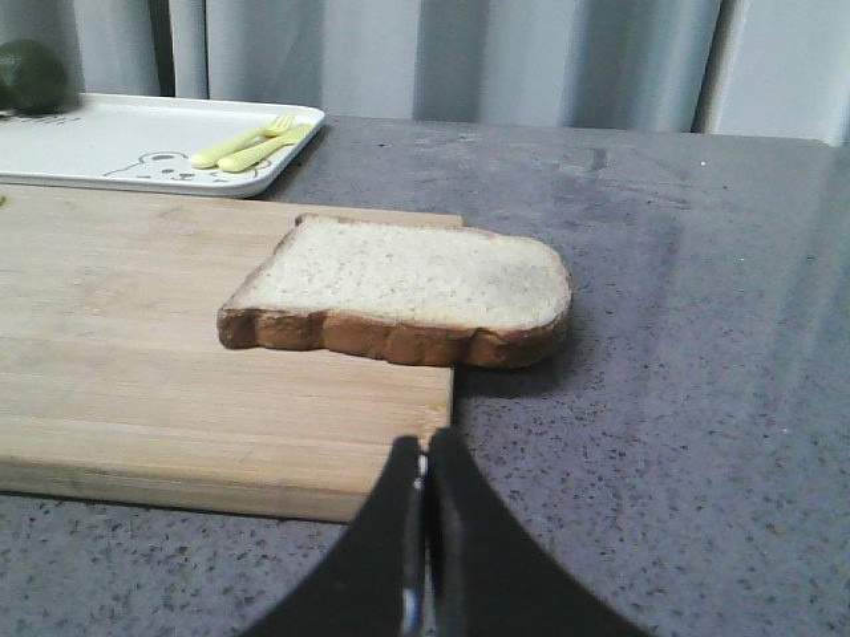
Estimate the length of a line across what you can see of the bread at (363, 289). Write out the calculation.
True size ≈ 13.4 cm
Opposite edges: (246, 280), (568, 307)
Apparent size = √((568 - 246)² + (307 - 280)²) = 323 px
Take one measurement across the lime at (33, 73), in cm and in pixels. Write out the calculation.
True size ≈ 6.6 cm
Opposite edges: (33, 40), (33, 113)
Apparent size = 113 - 40 = 73 px
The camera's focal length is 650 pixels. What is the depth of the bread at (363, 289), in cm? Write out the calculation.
Distance from the camera = focal length × true size / apparent size = 650 × 13.4 / 323 = 27.0 cm
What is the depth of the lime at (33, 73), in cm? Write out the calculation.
Distance from the camera = focal length × true size / apparent size = 650 × 6.6 / 73 = 58.8 cm
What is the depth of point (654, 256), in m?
0.397
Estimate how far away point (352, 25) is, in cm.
69.2
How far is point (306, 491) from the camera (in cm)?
19.8
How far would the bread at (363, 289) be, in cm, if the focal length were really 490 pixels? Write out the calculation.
Distance from the camera = focal length × true size / apparent size = 490 × 13.4 / 323 = 20.3 cm
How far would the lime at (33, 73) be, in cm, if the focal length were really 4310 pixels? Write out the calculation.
Distance from the camera = focal length × true size / apparent size = 4310 × 6.6 / 73 = 389.7 cm
